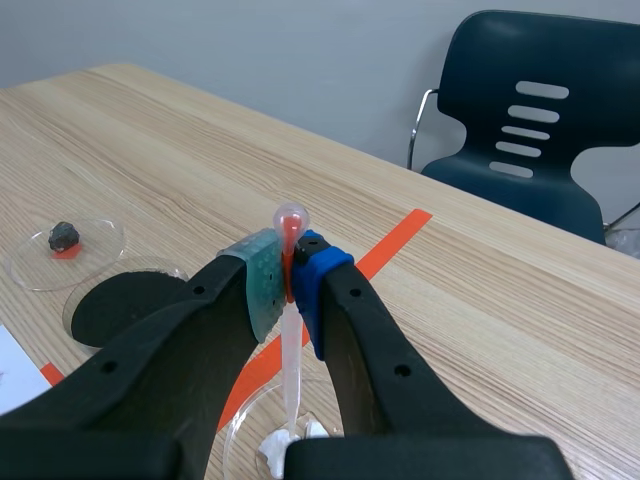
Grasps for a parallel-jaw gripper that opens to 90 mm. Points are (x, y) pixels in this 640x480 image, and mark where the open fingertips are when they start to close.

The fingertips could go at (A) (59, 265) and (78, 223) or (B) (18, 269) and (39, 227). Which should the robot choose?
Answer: A

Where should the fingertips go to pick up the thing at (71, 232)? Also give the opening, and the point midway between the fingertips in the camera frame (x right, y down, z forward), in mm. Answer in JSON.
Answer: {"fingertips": [[38, 254], [93, 233]], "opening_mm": 45, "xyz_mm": [-230, 6, 343]}

